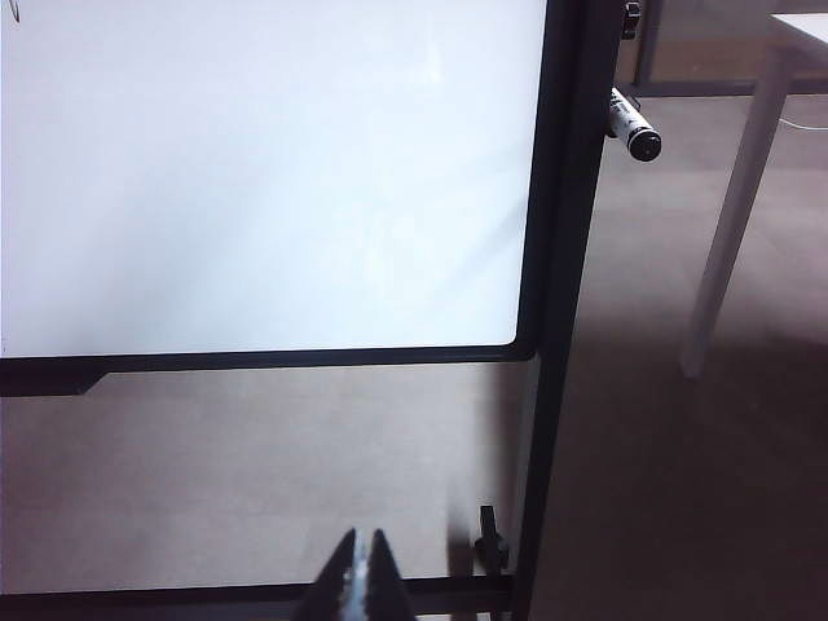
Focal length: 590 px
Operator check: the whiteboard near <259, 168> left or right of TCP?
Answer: Left.
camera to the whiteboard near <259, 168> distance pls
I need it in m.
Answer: 0.360 metres.
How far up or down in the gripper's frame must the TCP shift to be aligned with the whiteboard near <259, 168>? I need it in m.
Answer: 0.034 metres down.
